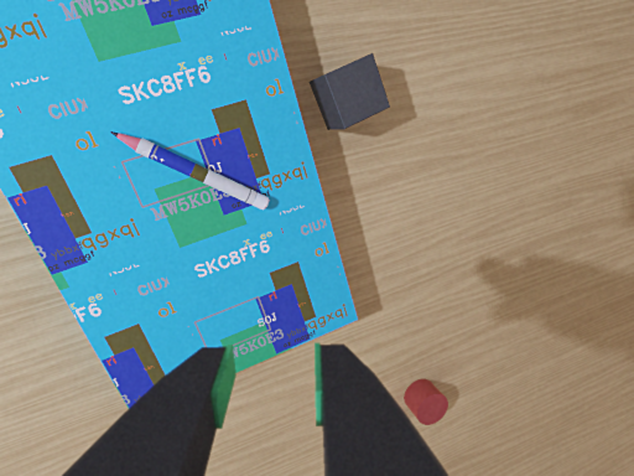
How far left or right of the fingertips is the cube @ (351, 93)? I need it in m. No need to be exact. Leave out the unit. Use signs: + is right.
+0.03
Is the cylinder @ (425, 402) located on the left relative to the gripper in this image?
no
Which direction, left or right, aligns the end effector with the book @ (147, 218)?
left
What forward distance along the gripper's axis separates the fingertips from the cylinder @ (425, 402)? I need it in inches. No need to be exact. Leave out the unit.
7
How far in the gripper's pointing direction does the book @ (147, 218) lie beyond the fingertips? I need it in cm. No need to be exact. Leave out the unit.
13
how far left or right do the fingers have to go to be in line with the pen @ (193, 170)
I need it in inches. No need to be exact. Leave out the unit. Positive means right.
-2
